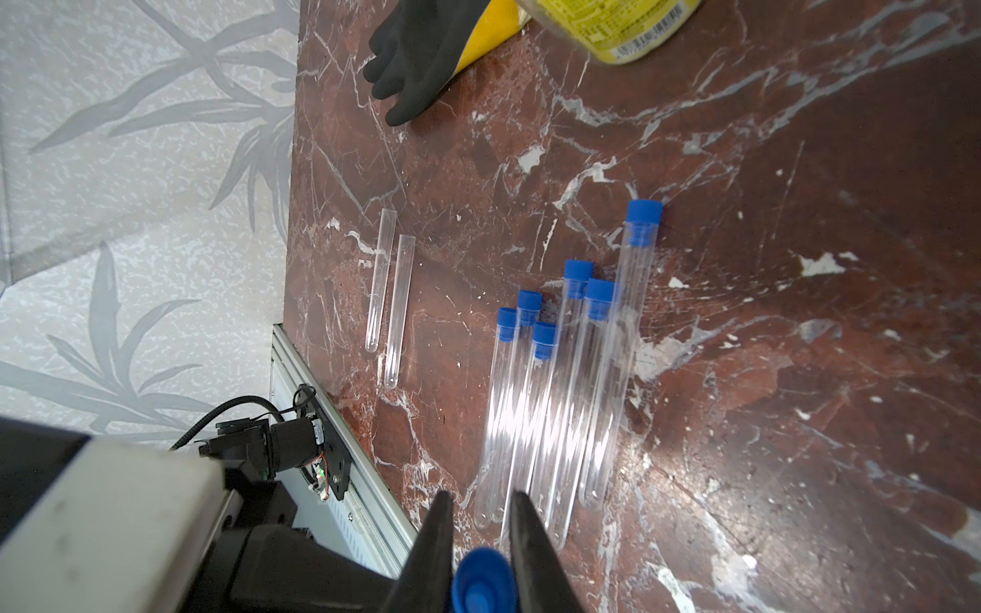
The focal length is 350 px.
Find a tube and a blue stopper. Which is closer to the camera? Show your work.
Tube: at (641, 224), depth ≈ 16.6 cm
Blue stopper: at (577, 269), depth ≈ 19.2 cm
Compare the depths: 16.6 < 19.2
Closer to the camera: tube
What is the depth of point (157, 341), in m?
0.618
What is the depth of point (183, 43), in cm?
52.1
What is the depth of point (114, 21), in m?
0.474
